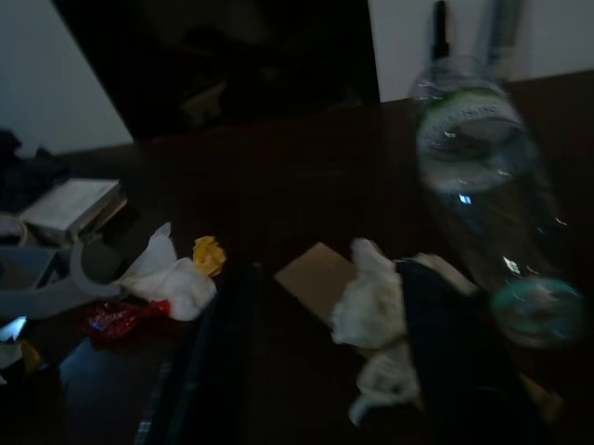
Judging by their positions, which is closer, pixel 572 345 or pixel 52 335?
pixel 572 345

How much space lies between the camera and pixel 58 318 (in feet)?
1.120

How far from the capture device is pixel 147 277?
320 mm

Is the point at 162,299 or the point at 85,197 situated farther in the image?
the point at 85,197

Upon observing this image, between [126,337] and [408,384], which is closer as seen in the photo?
[408,384]

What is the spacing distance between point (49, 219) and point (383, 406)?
1.372 feet

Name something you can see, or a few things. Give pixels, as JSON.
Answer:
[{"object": "crumpled white tissue", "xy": [376, 311]}]

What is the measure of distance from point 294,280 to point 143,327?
0.129 metres

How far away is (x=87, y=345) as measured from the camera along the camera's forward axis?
30.7cm

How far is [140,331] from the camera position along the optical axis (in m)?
0.304

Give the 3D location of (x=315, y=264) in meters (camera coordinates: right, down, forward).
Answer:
(0.016, 0.040, 0.318)

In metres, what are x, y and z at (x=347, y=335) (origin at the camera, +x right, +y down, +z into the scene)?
(0.029, 0.066, 0.211)

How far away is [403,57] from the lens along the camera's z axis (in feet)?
1.787

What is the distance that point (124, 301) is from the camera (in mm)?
321

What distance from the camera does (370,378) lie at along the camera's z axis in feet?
0.668

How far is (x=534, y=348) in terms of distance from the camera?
0.209 m

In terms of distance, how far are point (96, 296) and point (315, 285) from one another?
0.626ft

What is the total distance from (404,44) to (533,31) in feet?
0.513
